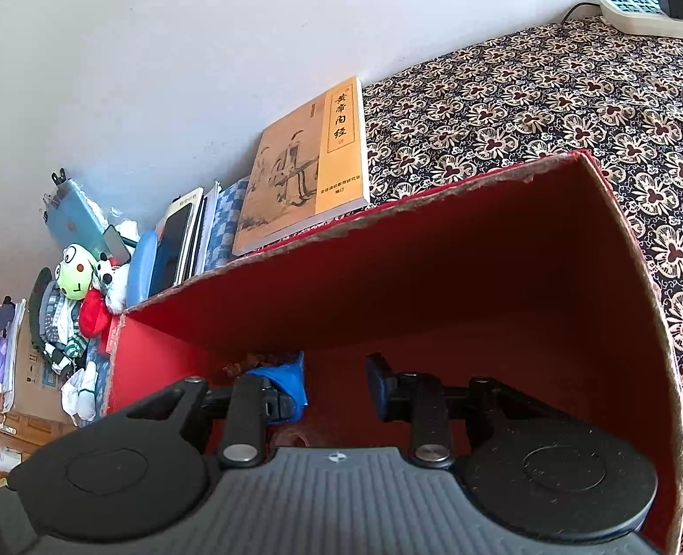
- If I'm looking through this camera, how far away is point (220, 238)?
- Point (220, 238) sits about 0.445 meters away.
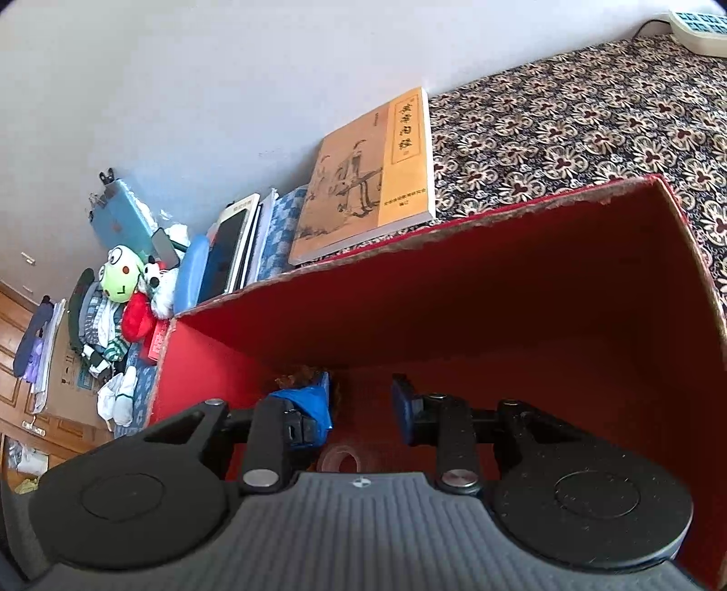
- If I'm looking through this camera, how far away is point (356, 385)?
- Point (356, 385) sits about 0.253 meters away.
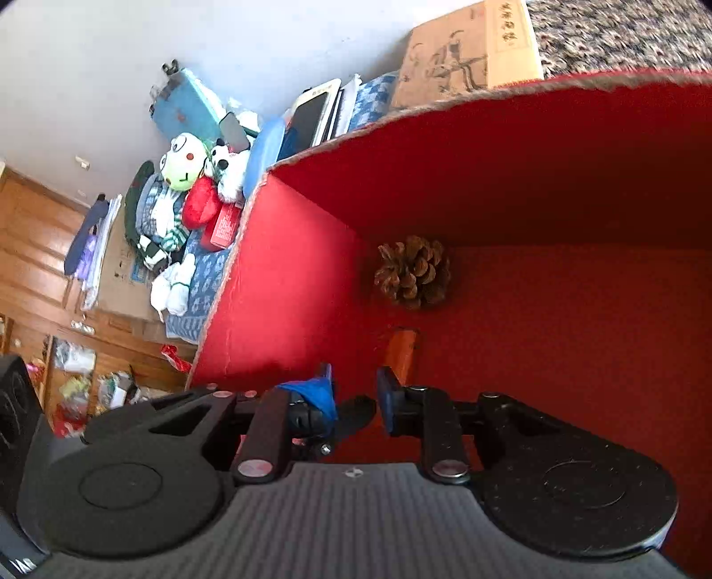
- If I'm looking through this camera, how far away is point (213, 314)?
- Point (213, 314) sits about 0.175 meters away.
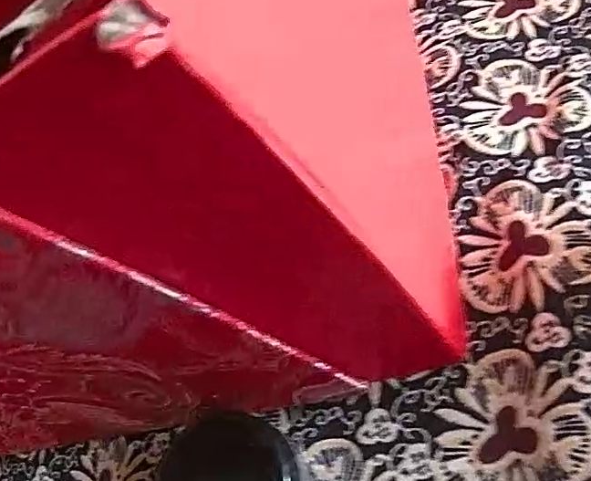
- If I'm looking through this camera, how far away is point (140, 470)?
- Point (140, 470) sits about 0.203 meters away.
